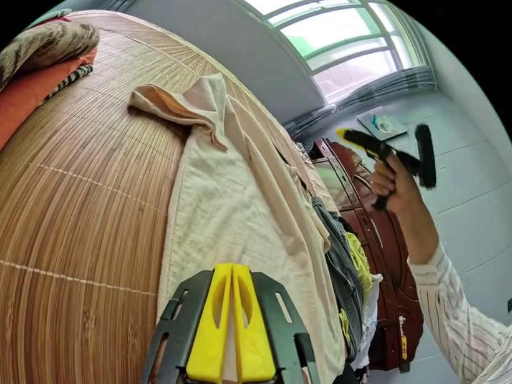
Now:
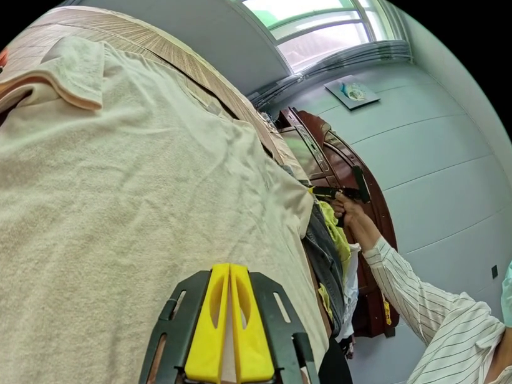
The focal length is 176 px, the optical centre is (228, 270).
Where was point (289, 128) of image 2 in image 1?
[322, 159]
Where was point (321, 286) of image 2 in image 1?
[342, 311]
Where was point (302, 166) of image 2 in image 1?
[333, 196]
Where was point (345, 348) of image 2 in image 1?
[359, 378]
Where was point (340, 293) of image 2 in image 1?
[359, 320]
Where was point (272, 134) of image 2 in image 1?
[306, 165]
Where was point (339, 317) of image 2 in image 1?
[356, 343]
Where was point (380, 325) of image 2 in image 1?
[395, 358]
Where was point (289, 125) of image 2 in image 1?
[322, 156]
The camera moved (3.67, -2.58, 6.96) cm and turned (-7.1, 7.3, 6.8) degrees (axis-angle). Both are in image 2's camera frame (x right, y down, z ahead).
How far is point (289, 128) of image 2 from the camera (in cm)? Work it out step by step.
In image 1: (322, 159)
Lens distortion: too large to triangulate
Estimated depth ≈ 157.9 cm
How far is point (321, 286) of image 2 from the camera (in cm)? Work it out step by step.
In image 1: (342, 311)
Lens distortion: too large to triangulate
Estimated depth ≈ 63.1 cm
